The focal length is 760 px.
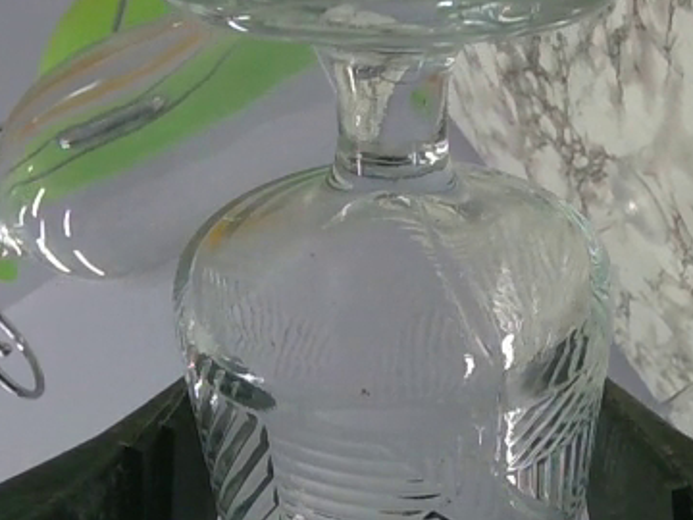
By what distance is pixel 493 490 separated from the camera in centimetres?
10.4

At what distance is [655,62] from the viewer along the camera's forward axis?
0.377 m

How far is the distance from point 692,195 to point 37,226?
35.6cm

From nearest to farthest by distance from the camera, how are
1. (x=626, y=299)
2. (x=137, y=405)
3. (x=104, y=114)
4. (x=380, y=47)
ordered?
(x=380, y=47) → (x=104, y=114) → (x=626, y=299) → (x=137, y=405)

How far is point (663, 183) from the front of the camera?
0.452 meters

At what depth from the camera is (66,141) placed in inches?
8.04

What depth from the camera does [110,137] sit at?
0.667 feet

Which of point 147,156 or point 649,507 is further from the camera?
point 147,156

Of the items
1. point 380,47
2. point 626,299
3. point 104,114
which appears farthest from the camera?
point 626,299

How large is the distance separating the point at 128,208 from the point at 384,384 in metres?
0.134

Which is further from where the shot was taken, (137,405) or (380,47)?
(137,405)

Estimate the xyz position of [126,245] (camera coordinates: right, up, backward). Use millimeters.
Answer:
(-60, 4, -216)

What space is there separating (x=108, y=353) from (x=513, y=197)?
3.200 ft

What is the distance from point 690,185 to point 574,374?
362 millimetres

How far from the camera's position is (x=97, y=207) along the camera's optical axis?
20.9 cm

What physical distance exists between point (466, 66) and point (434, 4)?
0.675 metres

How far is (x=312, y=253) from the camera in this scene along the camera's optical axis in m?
0.103

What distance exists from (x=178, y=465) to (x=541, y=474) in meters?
0.057

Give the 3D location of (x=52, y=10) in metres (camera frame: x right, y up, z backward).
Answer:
(-0.271, 0.231, -0.744)

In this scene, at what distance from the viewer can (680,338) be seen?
1.950 feet

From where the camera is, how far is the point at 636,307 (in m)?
0.658

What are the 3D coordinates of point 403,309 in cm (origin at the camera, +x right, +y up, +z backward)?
(0.7, -0.6, -9.7)

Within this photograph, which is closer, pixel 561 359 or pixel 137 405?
pixel 561 359
